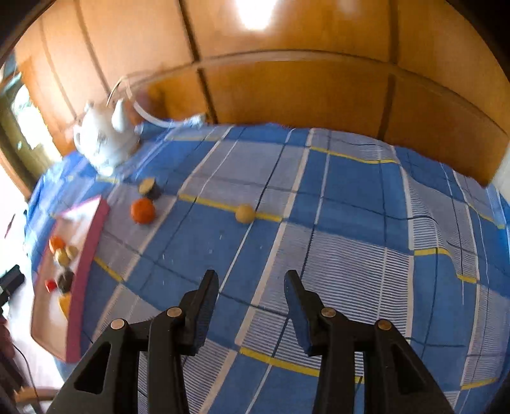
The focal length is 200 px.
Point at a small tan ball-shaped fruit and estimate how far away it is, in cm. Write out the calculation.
Pixel: (245, 213)
Endpoints: (245, 203), (245, 224)
Size in the image = 224 - 203 = 21 px
Physical size ≈ 2.4 cm
Depth = focal length × physical size / size in the image = 200 × 2.4 / 21 = 22.9 cm
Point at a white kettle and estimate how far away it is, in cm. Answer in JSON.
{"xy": [107, 138], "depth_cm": 33.2}
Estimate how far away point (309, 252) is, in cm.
20.9
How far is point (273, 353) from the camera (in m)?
0.153
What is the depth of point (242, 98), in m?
0.362
